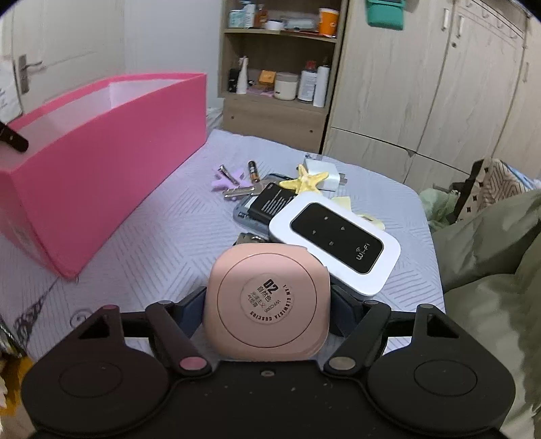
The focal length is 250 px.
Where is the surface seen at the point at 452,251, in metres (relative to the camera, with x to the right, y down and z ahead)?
(0.335, 0.032, 0.365)

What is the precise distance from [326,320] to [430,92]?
98.5 cm

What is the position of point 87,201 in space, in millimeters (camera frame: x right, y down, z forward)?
(-145, -26, 165)

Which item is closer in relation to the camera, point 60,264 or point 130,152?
point 60,264

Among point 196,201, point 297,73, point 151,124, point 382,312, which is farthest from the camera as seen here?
point 297,73

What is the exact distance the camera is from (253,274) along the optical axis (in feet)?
0.46

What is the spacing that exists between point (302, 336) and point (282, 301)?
0.071ft

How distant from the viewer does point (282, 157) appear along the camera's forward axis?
346mm

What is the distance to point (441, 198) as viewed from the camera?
2.740ft

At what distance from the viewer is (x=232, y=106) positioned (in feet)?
3.25

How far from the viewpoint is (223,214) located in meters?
0.25

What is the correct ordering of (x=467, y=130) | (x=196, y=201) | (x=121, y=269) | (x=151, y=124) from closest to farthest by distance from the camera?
(x=121, y=269) → (x=151, y=124) → (x=196, y=201) → (x=467, y=130)

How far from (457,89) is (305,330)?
3.432ft

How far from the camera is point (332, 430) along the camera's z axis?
1.43 inches

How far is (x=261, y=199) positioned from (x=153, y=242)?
10.7cm

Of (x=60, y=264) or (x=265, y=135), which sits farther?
(x=265, y=135)

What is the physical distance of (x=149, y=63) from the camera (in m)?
1.20

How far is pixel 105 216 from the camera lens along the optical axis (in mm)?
193

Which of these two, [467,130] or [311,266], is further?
[467,130]

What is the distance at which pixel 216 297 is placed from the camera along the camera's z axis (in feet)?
0.45

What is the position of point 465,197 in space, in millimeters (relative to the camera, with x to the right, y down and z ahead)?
(603, -112, 584)

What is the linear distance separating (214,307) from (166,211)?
5.60 inches

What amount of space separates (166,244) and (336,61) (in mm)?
936
